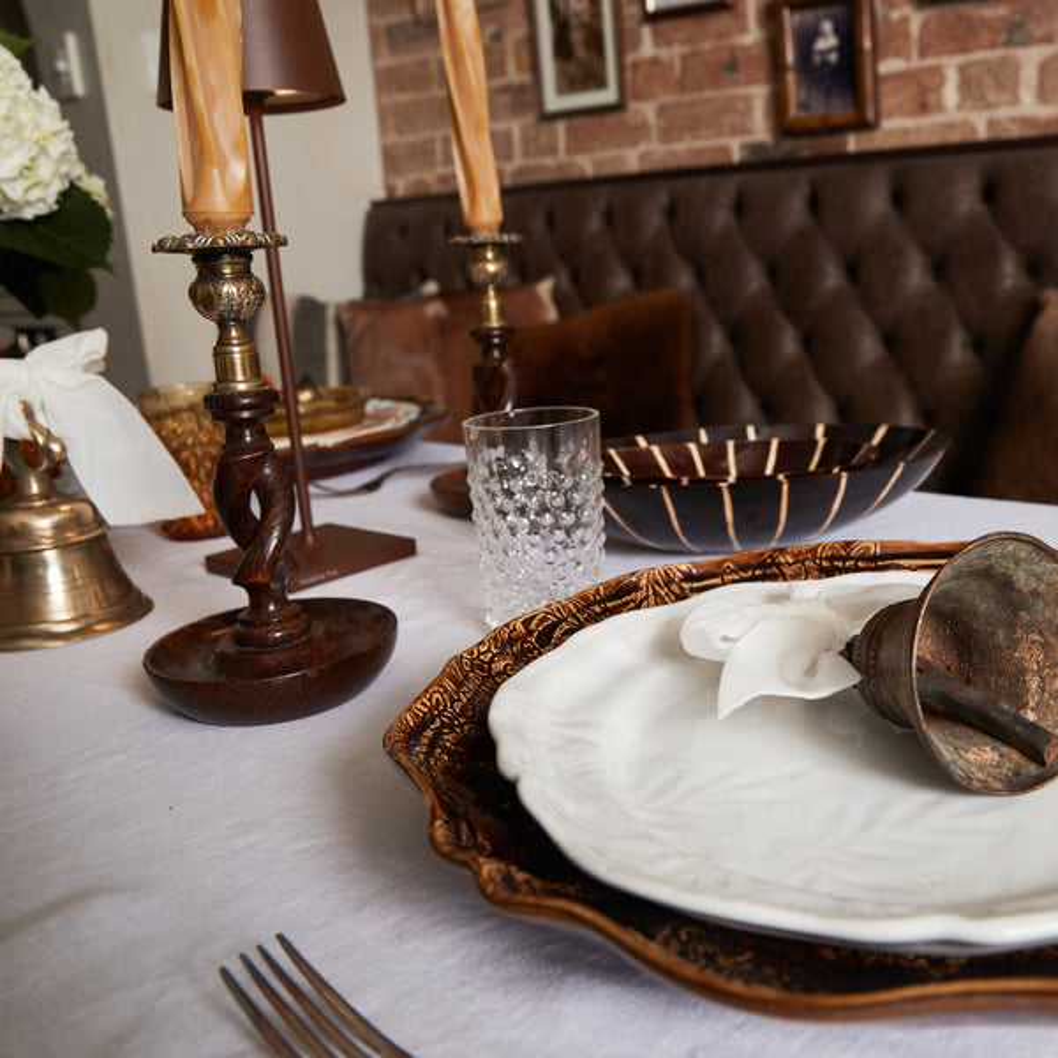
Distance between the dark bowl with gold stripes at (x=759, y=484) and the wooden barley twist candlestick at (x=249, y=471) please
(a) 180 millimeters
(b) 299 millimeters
(b)
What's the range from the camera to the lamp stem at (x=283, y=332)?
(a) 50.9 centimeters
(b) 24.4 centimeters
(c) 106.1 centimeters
(c)
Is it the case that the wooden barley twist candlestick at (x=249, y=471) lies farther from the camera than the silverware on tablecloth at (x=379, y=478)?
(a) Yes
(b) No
(b)
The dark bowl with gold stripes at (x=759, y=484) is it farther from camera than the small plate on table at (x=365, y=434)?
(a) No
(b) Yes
(a)
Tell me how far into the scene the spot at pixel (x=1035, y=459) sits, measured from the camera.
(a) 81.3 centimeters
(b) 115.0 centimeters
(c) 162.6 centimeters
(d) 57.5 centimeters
(c)
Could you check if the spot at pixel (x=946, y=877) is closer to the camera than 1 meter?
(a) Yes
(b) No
(a)
